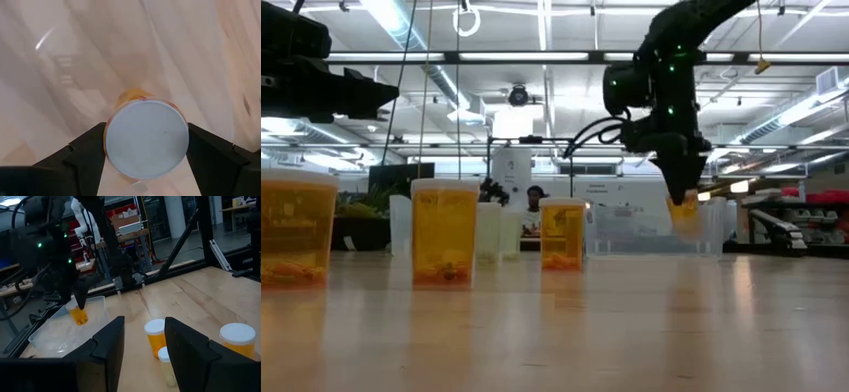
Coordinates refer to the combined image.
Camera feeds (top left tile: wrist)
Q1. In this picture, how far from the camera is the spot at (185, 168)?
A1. 225 mm

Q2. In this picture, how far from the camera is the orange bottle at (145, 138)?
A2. 90 mm

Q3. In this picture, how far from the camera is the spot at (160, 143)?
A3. 91 mm

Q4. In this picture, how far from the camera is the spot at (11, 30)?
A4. 149 mm

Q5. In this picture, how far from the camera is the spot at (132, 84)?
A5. 181 mm

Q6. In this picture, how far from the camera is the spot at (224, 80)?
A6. 198 mm

